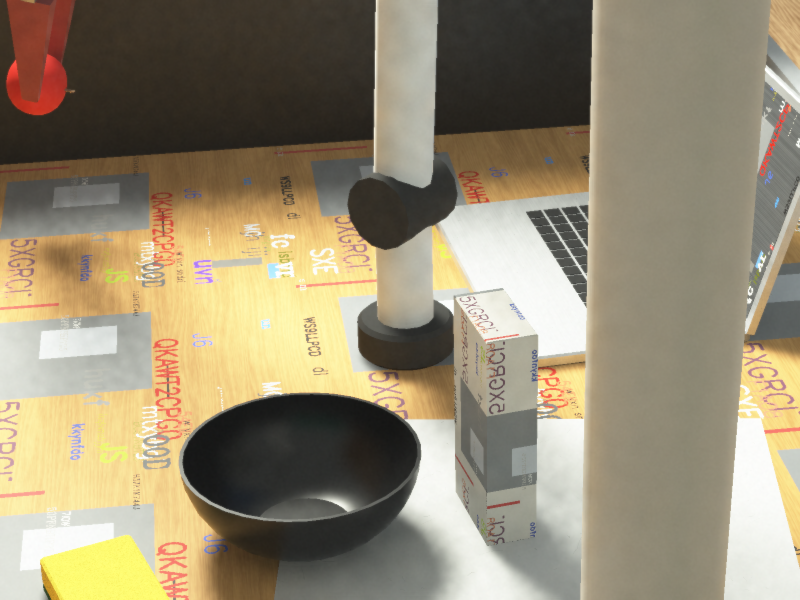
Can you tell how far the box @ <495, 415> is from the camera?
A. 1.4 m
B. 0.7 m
A
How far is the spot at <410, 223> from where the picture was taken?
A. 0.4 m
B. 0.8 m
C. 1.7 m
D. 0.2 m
C
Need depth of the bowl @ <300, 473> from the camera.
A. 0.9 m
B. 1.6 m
B
